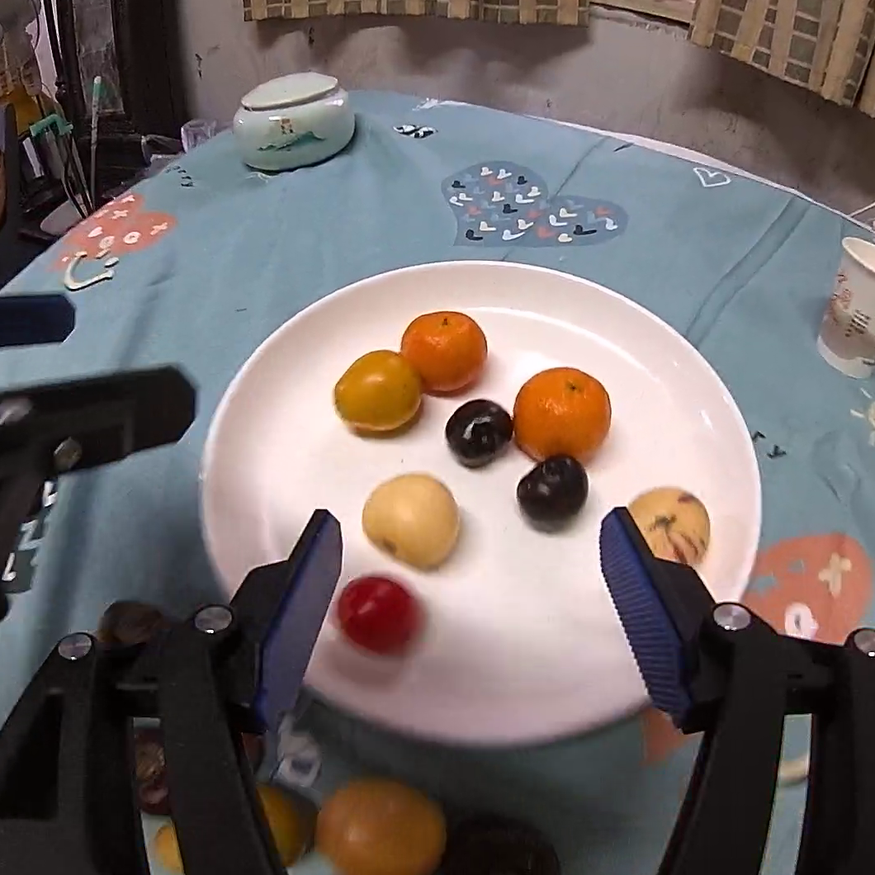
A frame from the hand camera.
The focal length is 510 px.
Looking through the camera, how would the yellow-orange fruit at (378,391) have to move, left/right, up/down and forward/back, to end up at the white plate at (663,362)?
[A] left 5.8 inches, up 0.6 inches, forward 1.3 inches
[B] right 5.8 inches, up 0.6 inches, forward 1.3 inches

B

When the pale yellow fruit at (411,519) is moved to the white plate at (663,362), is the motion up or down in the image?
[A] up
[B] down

A

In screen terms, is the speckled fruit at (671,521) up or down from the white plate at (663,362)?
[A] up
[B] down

B

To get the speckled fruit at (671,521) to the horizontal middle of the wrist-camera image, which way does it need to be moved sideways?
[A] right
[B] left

B

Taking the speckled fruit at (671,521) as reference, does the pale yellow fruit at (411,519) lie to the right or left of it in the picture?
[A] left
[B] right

A

